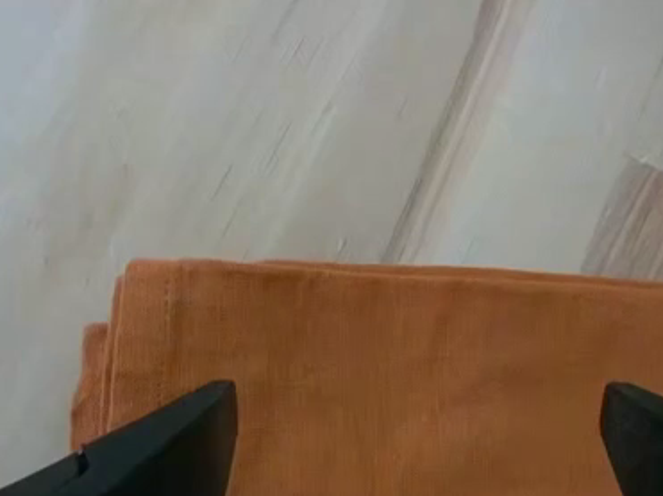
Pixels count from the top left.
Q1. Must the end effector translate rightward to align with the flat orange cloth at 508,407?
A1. yes

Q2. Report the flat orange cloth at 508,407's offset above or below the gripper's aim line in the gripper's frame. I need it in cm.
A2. 2.7 cm down

